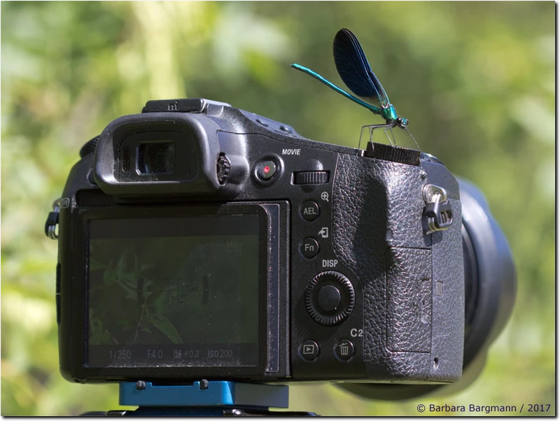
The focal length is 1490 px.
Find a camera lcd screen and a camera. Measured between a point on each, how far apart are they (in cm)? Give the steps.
Camera lcd screen: pixel (174, 291), depth ~ 52.2 cm
Camera: pixel (269, 256), depth ~ 51.0 cm
Gap in the image plane ~ 3.6 cm
Depth gap = 52.2 - 51.0 = 1.2 cm
Distance = sqrt(gap in the image plane**2 + depth gap**2) = sqrt(3.6**2 + 1.2**2) = 3.8 cm
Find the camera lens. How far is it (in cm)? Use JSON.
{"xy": [477, 298], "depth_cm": 58.3}
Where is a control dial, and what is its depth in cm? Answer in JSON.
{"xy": [330, 298], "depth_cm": 50.6}
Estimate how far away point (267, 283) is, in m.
0.51
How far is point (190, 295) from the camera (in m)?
0.52
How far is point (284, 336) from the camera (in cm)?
50.9
